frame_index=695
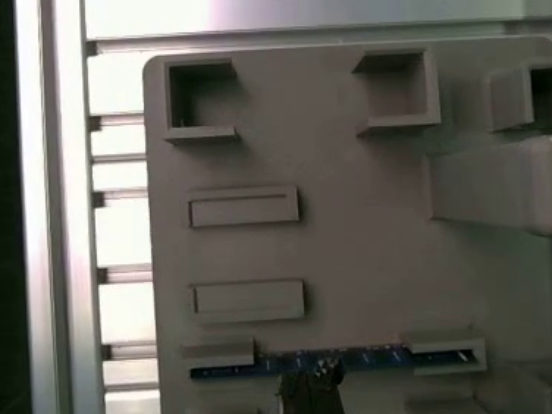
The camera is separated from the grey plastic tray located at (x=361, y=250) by 29.9 cm.
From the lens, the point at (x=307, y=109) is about 29.6 cm away.
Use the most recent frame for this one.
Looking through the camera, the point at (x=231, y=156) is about 29.6 cm away.
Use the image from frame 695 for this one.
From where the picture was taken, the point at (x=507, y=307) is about 30.2 cm away.
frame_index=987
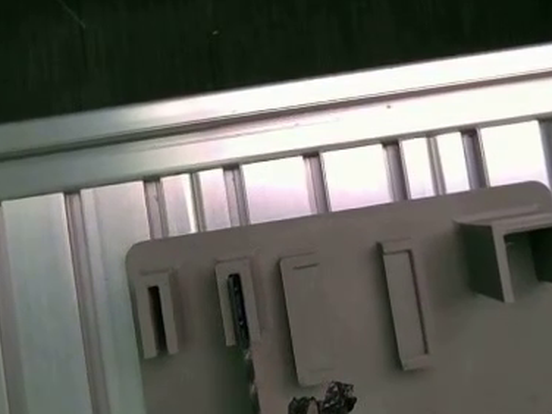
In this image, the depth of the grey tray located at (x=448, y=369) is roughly 27.9 cm.
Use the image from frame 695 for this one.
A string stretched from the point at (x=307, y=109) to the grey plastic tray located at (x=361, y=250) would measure 7.7 cm.
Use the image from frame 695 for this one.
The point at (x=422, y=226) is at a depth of 29.9 cm.
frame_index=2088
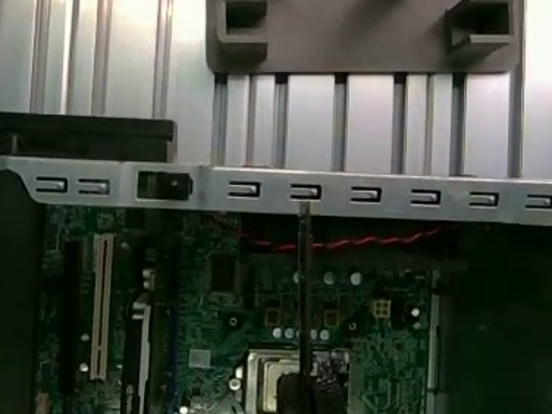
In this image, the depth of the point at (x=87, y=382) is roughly 36.1 cm.
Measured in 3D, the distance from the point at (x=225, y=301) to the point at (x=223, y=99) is 13.0 cm.
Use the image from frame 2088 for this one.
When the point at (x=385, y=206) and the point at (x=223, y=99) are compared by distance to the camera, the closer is the point at (x=385, y=206).
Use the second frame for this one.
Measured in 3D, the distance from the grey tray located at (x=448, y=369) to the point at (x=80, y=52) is 99.5 cm.
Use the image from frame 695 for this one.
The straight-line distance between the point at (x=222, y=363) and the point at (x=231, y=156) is 10.1 cm.
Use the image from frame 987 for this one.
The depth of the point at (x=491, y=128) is 28.6 cm.
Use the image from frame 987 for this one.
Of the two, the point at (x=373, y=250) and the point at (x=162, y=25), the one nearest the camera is the point at (x=373, y=250).
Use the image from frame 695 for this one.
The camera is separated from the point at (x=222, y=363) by 27.7 cm.
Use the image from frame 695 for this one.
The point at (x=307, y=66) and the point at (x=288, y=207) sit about 7.4 cm from each other.
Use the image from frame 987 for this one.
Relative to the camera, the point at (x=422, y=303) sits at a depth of 26.7 cm.
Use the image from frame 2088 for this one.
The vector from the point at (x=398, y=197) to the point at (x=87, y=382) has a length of 24.6 cm.
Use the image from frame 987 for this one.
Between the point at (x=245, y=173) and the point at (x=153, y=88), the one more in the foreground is the point at (x=245, y=173).
